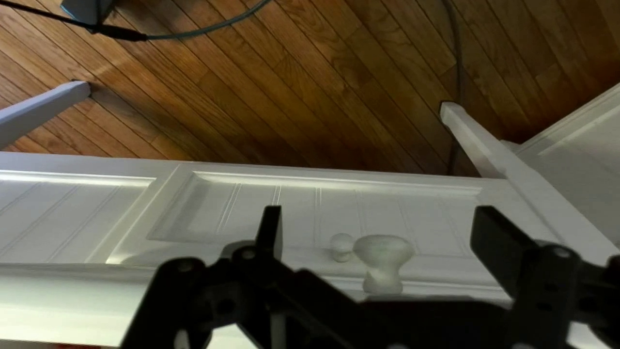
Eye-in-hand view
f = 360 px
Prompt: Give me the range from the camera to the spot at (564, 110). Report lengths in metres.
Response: 1.003 m

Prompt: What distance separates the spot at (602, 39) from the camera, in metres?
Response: 0.913 m

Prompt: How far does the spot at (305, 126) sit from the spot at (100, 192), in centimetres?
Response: 60.6 cm

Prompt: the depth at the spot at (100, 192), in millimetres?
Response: 508 mm

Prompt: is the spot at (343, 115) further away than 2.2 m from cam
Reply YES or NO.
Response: NO

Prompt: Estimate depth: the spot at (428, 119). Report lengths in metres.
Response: 1.011 m

